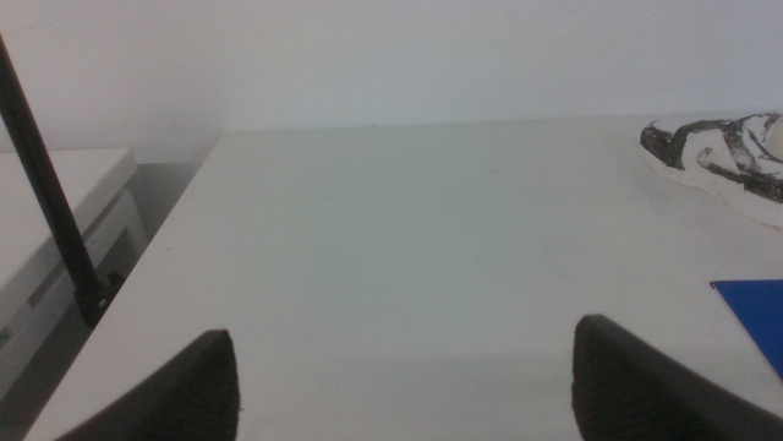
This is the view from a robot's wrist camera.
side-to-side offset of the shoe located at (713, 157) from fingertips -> right: 25.7 centimetres
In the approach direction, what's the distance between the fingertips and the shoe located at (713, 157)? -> 33.3 centimetres
